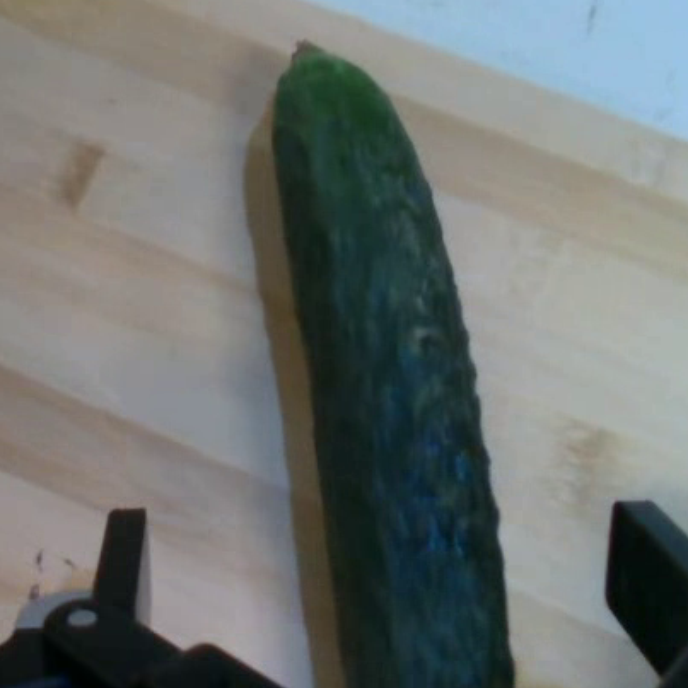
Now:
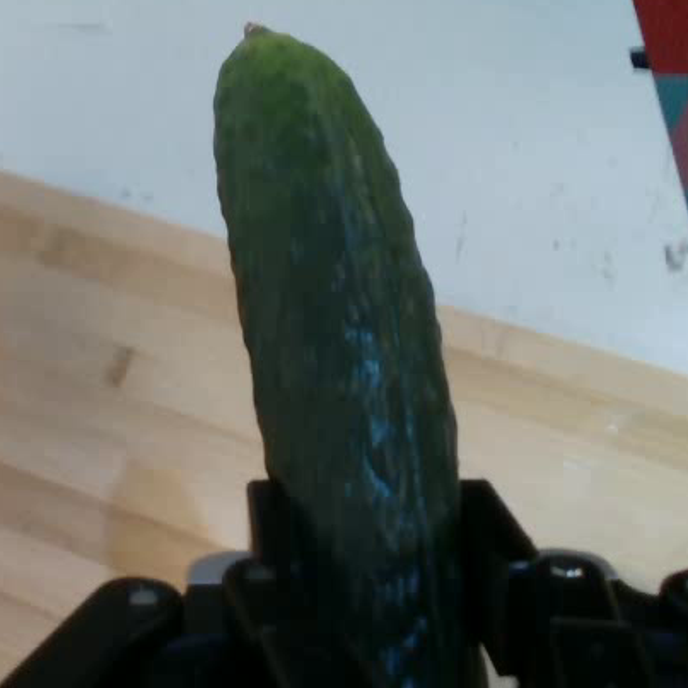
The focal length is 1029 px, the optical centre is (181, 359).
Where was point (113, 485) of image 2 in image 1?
[61, 362]
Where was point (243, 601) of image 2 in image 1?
on the gripper
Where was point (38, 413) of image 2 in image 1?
out of view
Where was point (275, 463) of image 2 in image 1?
moved
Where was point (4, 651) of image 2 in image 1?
out of view
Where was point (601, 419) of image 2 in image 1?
out of view
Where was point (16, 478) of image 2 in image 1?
out of view
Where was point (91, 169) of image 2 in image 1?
out of view
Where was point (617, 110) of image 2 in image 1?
out of view
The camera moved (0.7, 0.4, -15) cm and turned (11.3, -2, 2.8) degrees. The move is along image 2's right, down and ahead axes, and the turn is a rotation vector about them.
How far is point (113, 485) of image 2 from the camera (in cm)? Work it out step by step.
Same point in image 1: (61, 362)
Lens distortion: small
With the camera's turn undone = (61, 362) rotated by (-11.3, 2, -2.8) degrees = (101, 572)
Disparity in y = 572 - 485 = 87 px
Pixels from centre = 572 - 359 = 213 px
Depth = (focal length × move down - pixels from centre × move ahead) / disparity = (1029 × 0.4 - 213 × (-15)) / 87 = (411.6 - (-3195)) / 87 = 3606.6 / 87 = 41.5 cm
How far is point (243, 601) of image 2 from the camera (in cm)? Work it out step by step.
Same point in image 1: it moves with the camera, so can't triangulate
Depth ≈ 12.8 cm
